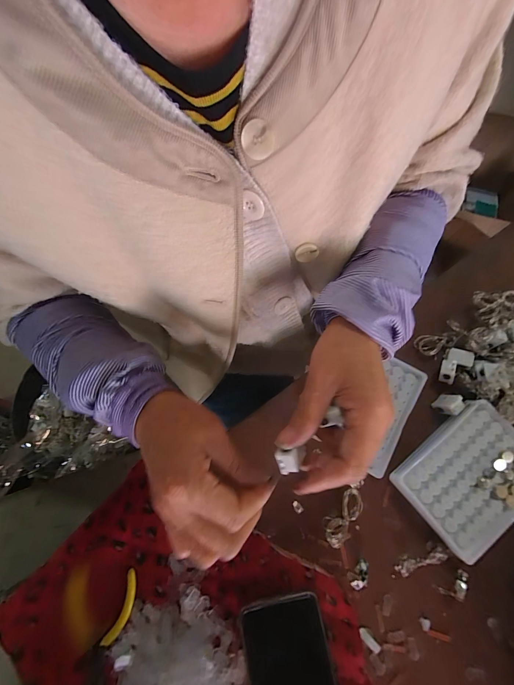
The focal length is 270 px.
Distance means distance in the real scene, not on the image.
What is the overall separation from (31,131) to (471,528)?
1.508 feet

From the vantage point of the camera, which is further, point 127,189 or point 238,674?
point 238,674

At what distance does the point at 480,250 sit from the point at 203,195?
380 mm

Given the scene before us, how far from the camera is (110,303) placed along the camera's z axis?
253mm

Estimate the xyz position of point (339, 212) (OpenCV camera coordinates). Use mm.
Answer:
(71, -111, 232)

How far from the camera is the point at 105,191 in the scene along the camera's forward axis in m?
0.175

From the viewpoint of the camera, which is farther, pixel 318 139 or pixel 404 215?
pixel 404 215

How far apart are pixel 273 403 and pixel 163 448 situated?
6.09 inches

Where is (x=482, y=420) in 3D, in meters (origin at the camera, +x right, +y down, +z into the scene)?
(0.239, 0.083, 0.287)

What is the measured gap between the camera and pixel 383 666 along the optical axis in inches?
10.20

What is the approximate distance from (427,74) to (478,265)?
0.269 meters

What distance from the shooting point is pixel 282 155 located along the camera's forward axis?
19.4cm

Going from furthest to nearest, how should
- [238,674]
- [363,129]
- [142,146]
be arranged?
[238,674]
[363,129]
[142,146]

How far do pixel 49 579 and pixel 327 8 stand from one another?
50.0 cm

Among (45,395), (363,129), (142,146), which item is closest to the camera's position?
(142,146)

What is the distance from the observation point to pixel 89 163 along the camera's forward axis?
16.3 cm

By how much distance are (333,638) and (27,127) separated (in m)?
0.454

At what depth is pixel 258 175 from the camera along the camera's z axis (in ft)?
0.666

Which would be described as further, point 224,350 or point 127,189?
point 224,350

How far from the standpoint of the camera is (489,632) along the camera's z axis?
262 millimetres

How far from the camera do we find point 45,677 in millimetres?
256

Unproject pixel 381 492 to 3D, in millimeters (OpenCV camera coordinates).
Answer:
(134, 161, 290)

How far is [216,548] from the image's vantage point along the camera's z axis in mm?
191
